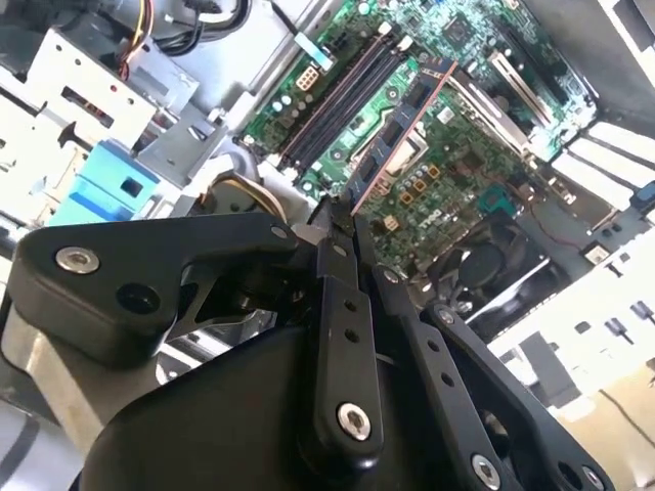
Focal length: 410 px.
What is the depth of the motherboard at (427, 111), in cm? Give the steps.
True span ≈ 24.7 cm
Edge pixels: (327, 27), (531, 199)
Span in the image = √((531 − 327)² + (199 − 27)²) = 267 px
Depth = focal length × true span ÷ span in the image = 410 × 24.7 ÷ 267 = 37.9 cm
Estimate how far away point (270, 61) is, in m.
0.363
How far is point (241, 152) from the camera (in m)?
0.399
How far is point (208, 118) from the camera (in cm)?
36.3
